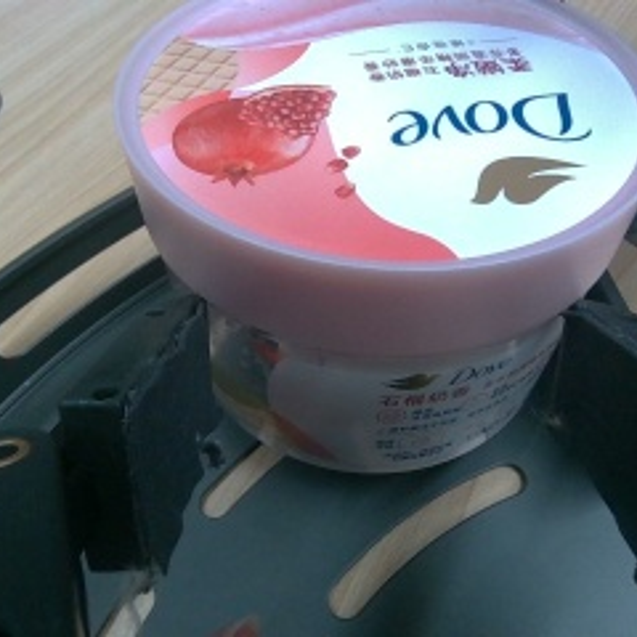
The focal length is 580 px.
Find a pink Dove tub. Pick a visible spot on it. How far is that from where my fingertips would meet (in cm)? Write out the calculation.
Where the fingertips would meet: pixel (381, 357), depth ≈ 11.4 cm
Pink Dove tub: pixel (396, 152), depth ≈ 7.9 cm
Ahead = object depth - fingertip depth = 7.9 - 11.4 = -3.5 cm
Right of the fingertips ≈ -0.1 cm
Down from the fingertips ≈ -3.0 cm
Straight-line distance = sqrt(ahead^2 + right^2 + down^2) = sqrt((-3.5)^2 + (-0.1)^2 + (-3.0)^2) = 4.6 cm
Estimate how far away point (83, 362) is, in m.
0.171
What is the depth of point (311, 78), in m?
0.090
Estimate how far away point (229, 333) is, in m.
0.090
